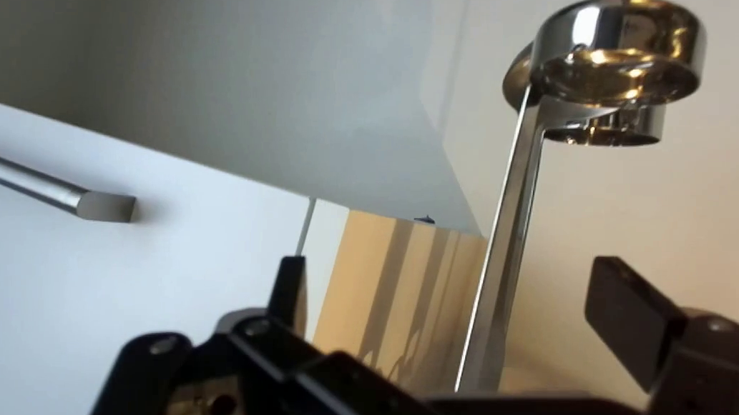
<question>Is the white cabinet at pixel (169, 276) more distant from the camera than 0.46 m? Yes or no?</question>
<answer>No.</answer>
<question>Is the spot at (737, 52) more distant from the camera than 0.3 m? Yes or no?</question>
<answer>Yes.</answer>
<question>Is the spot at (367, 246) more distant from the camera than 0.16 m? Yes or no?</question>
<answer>Yes.</answer>
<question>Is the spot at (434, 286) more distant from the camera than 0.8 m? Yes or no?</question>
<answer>No.</answer>
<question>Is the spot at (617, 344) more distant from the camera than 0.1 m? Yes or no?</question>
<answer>Yes.</answer>
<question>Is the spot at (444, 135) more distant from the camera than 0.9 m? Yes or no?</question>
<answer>No.</answer>
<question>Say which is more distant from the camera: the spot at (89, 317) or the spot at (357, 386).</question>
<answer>The spot at (89, 317).</answer>
